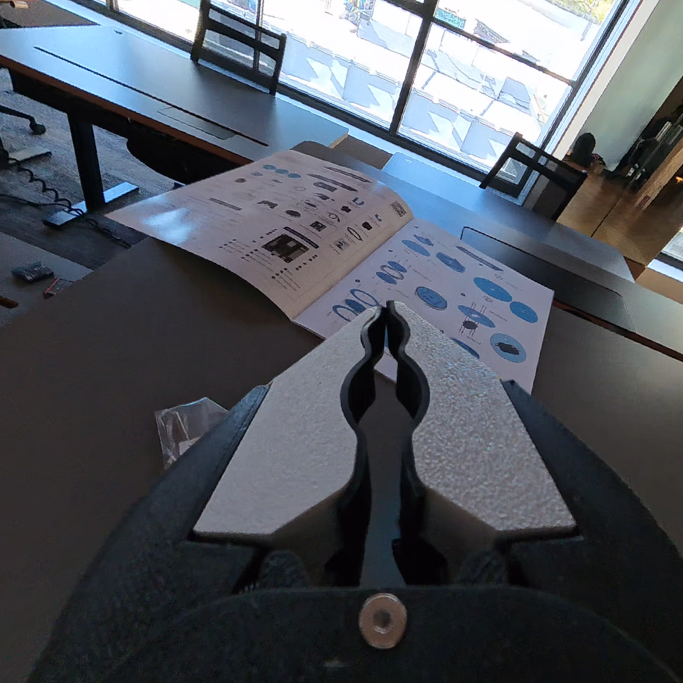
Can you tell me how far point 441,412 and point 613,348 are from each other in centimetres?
45.7

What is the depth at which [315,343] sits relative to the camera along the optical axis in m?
0.328

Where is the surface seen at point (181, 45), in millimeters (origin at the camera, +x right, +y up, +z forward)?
(-1269, 2422, 3472)

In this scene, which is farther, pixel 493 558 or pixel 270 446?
pixel 270 446

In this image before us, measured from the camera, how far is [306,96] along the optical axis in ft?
11.006

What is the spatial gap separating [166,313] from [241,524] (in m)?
0.276

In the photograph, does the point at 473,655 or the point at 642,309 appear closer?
the point at 473,655

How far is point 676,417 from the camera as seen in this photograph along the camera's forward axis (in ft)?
1.213

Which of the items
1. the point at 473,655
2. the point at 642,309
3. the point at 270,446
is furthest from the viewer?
the point at 642,309

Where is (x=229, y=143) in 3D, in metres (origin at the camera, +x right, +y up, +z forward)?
(-0.382, 0.705, 1.491)

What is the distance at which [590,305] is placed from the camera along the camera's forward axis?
49.1 cm

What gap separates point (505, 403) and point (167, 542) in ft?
0.227

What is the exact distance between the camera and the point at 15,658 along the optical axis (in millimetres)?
173

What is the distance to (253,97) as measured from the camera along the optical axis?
1.913 m

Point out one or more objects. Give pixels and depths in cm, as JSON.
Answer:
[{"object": "open booklet", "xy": [326, 238], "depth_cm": 41.4}, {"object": "dark desk", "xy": [121, 382], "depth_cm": 26.7}]

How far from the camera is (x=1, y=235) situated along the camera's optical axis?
1.004 metres

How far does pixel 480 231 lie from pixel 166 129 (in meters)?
1.337

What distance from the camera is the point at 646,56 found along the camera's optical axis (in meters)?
2.016
